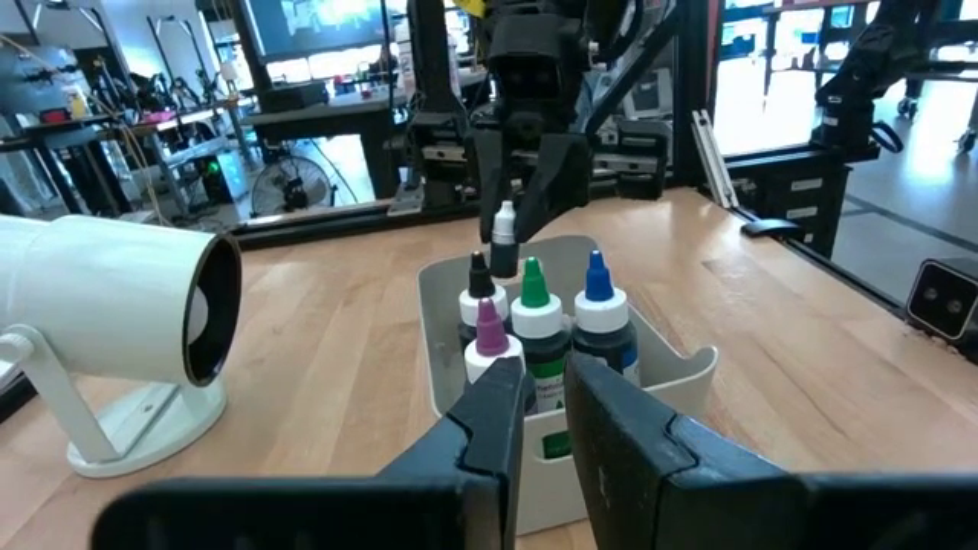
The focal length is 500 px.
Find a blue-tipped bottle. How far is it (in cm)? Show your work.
Location: (602, 335)
Endpoints: (576, 323), (628, 318)
Span in the image = sqrt((628 - 576)^2 + (323 - 318)^2) = 52 px
True span ≈ 2.7 cm
Depth = focal length * true span / span in the image = 500 * 2.7 / 52 = 26.0 cm
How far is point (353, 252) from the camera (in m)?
0.665
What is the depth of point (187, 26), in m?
3.880
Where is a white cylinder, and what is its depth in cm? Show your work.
Location: (103, 277)
Endpoints: (108, 374), (123, 224)
Span in the image = sqrt((123 - 108)^2 + (374 - 224)^2) = 151 px
True span ≈ 9.5 cm
Depth = focal length * true span / span in the image = 500 * 9.5 / 151 = 31.5 cm
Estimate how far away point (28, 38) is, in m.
3.347
